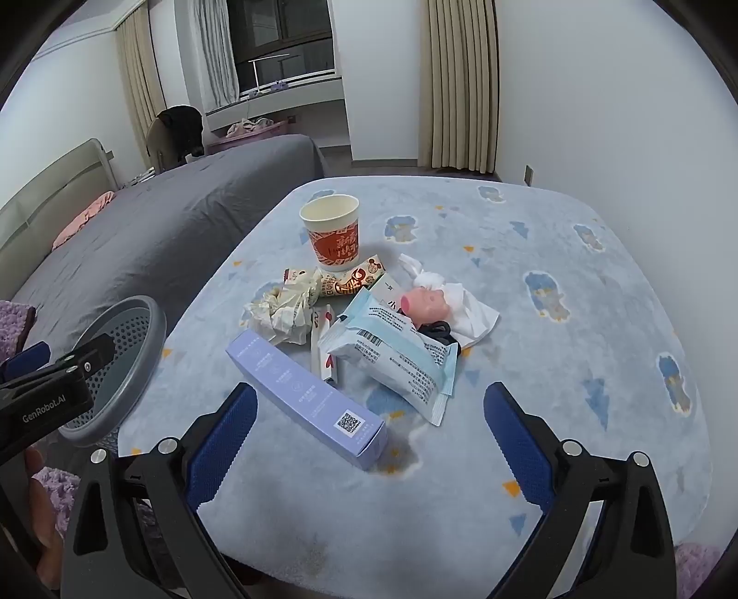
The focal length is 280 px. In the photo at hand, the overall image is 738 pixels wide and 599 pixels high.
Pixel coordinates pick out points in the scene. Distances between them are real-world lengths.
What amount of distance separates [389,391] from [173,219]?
0.68 metres

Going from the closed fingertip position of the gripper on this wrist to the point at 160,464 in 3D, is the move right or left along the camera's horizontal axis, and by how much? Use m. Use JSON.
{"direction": "left", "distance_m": 0.059}

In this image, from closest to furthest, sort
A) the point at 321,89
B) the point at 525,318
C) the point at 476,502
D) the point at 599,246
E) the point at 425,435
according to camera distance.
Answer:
the point at 476,502 < the point at 425,435 < the point at 525,318 < the point at 599,246 < the point at 321,89

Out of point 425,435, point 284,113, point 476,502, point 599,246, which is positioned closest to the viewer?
point 476,502

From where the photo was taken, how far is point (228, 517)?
0.525 feet

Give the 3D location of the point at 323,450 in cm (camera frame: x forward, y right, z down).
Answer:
(20.3, -3.7, 10.6)

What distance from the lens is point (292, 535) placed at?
15.4 cm

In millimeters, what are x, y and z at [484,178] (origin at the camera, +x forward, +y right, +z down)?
(1637, 763, -918)

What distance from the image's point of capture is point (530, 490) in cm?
6.3

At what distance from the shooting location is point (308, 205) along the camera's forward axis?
1.083ft

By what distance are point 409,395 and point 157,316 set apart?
340 millimetres

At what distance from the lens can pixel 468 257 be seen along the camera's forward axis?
0.35m

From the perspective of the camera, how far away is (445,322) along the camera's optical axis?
0.25 meters

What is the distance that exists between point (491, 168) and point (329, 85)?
1367 millimetres

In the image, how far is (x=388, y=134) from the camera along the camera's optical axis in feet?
5.74

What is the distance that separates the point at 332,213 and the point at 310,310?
0.481 feet

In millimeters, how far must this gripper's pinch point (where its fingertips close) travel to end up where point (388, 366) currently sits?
80

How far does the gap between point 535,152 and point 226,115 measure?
8.251 ft

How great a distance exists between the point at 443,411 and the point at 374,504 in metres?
0.09

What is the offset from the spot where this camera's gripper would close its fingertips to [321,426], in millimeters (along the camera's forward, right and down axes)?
(44, -33, 37)

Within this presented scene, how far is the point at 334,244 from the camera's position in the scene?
323mm

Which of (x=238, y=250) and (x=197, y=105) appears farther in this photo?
(x=197, y=105)

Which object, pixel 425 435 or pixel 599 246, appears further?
pixel 599 246

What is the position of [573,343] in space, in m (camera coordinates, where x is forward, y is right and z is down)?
(0.243, 0.214, 0.031)

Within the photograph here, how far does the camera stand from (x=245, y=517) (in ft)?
0.53

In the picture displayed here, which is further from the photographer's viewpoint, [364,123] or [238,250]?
[364,123]

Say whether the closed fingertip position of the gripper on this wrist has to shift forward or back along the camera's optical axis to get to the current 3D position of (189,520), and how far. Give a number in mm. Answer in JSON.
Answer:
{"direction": "back", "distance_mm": 90}
